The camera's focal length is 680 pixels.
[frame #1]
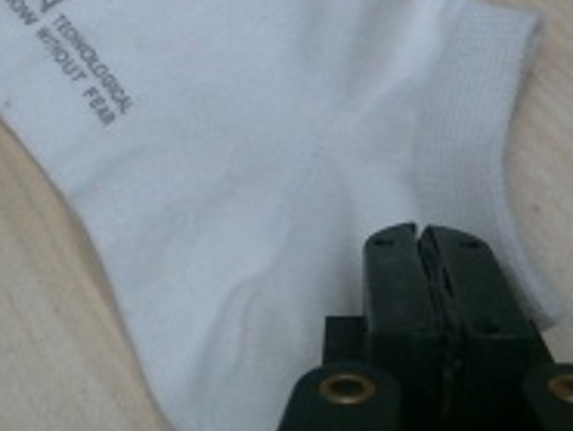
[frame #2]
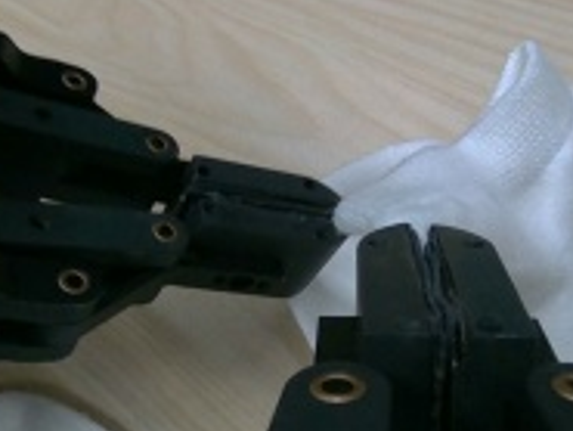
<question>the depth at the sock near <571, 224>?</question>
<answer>I'd estimate 6.2 inches.</answer>
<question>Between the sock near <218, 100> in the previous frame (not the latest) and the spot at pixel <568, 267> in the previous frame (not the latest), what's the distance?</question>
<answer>Around 2.9 inches.</answer>
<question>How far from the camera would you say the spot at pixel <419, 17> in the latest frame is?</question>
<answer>Approximately 9.1 inches.</answer>
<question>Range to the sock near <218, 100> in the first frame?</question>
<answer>5.3 inches or so.</answer>
